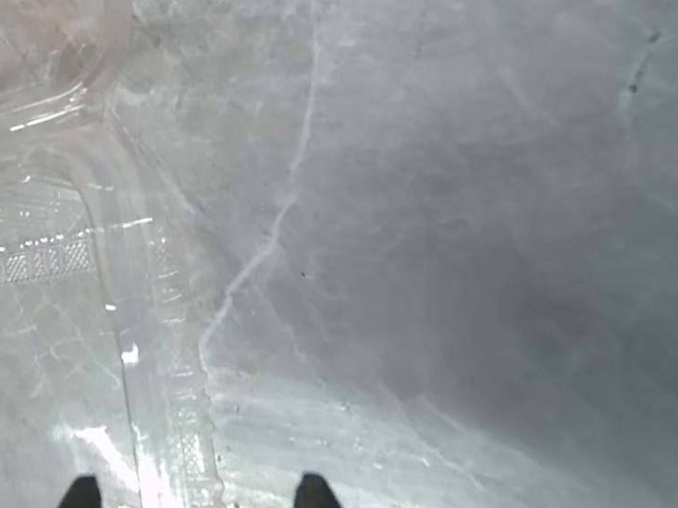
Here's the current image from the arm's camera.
Q1. The point at (325, 188) is how far from the camera (cm)? Answer in a sentence.
A1. The range from the camera to the point at (325, 188) is 16.7 cm.

Q2. Compute the depth of the point at (523, 182) in camera coordinates. Measure in cm. Answer in a sentence.
A2. From the viewpoint of this photo, the point at (523, 182) is 15.8 cm away.

Q3. Report the depth value at the point at (553, 78). Measure in cm. Answer in a sentence.
A3. Seen from the camera, the point at (553, 78) lies at a depth of 15.5 cm.

